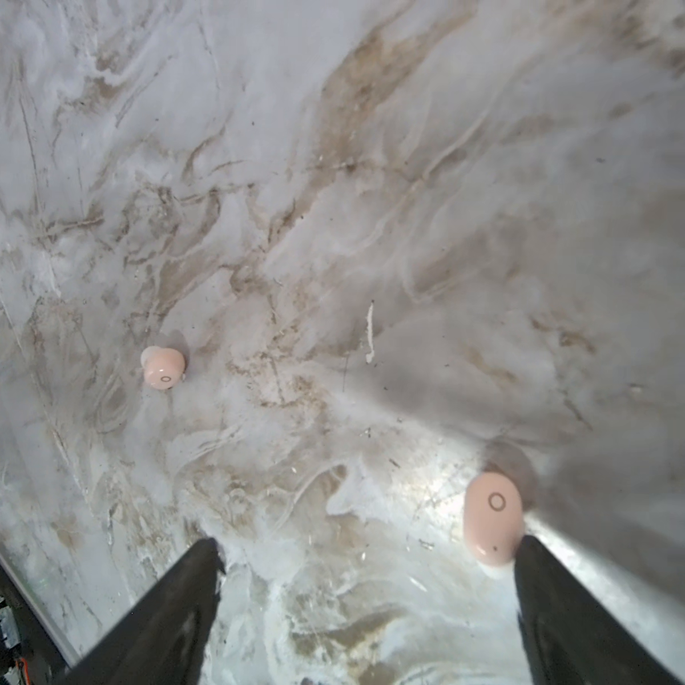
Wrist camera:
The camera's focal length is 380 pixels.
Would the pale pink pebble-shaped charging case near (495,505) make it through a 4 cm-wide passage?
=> yep
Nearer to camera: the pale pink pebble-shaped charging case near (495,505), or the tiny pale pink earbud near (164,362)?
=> The pale pink pebble-shaped charging case.
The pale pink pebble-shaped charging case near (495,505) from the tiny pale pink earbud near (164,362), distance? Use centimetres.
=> That's roughly 15.1 cm.
